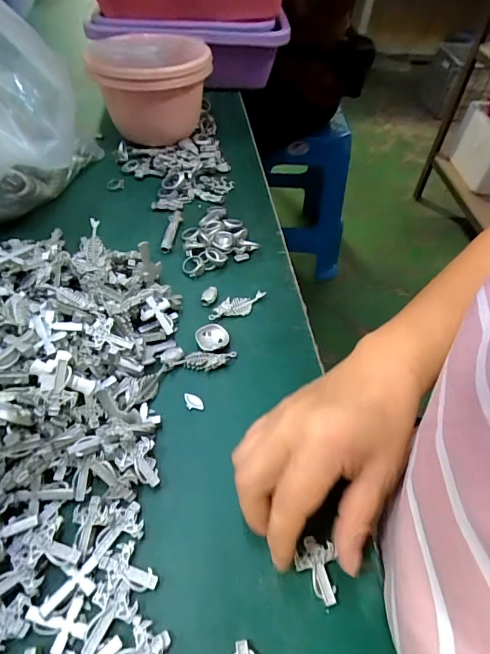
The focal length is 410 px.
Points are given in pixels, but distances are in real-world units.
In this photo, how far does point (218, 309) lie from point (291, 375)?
0.287 ft

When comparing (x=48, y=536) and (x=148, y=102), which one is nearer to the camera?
(x=48, y=536)

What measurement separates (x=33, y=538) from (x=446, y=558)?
21.8 centimetres

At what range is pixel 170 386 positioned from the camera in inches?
12.51

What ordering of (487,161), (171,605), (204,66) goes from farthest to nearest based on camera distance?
(487,161) > (204,66) > (171,605)

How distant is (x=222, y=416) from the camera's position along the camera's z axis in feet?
1.009

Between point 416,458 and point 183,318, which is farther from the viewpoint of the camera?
point 183,318

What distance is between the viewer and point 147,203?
0.470m

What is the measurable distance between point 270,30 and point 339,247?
0.843 metres

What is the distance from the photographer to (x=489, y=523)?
0.524 ft

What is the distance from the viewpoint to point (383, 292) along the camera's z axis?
1331 millimetres

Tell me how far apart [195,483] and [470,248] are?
26.7cm

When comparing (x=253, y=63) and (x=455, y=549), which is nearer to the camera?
(x=455, y=549)

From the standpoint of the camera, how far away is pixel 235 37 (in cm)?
57.4

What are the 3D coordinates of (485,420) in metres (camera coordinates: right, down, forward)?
(0.098, 0.038, 0.168)

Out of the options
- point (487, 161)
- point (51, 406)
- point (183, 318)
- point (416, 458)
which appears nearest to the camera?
point (416, 458)

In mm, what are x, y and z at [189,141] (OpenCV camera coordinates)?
(-72, -242, 538)

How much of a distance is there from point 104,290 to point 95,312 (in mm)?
27

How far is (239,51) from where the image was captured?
59.4cm

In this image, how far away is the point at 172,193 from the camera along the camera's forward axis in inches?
18.57

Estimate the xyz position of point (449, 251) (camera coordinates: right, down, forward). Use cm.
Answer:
(74.8, -27.5, 150.8)

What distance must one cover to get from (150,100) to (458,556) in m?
0.510

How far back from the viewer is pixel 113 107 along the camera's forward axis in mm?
511
